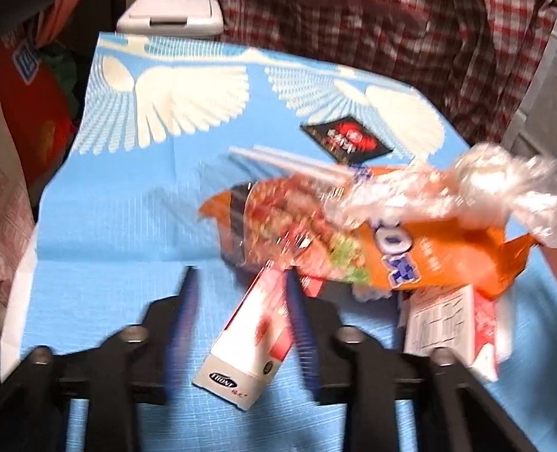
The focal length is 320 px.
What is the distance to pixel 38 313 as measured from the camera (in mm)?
139

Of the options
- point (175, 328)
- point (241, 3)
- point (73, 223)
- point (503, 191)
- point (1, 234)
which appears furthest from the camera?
point (241, 3)

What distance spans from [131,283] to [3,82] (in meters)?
0.33

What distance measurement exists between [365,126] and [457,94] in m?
0.38

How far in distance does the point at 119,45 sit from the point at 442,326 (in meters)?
0.39

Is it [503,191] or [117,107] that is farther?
[117,107]

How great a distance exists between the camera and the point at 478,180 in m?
0.15

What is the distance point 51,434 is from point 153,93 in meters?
0.31

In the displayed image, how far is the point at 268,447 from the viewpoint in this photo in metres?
0.14

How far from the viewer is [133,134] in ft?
0.80

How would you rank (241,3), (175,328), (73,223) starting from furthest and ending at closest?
(241,3)
(73,223)
(175,328)

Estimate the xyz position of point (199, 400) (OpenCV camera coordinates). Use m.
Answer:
(-0.038, 0.091, 0.142)

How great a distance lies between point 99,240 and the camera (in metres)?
0.18

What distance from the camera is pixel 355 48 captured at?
0.62 meters

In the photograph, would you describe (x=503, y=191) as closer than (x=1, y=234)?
Yes

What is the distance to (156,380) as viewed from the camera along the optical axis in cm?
6.4

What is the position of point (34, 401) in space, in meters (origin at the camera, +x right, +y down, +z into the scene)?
(-0.050, 0.040, 0.045)

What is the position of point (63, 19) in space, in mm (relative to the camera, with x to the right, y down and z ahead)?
(-328, -316, 327)

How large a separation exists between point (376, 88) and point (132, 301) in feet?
1.38

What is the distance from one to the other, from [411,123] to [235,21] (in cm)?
47.9

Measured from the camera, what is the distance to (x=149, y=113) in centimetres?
26.4

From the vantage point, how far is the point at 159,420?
0.426 feet

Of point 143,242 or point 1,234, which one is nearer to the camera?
point 143,242
